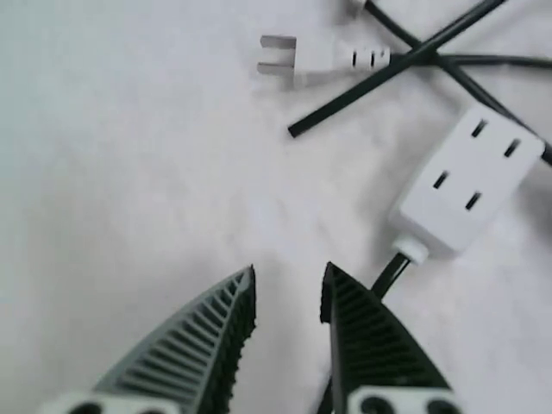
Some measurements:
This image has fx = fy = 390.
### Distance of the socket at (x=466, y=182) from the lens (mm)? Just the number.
129

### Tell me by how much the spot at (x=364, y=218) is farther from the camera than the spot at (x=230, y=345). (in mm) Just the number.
57

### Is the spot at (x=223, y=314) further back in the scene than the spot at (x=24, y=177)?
no

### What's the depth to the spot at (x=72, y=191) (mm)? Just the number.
176

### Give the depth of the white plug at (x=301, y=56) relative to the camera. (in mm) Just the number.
161

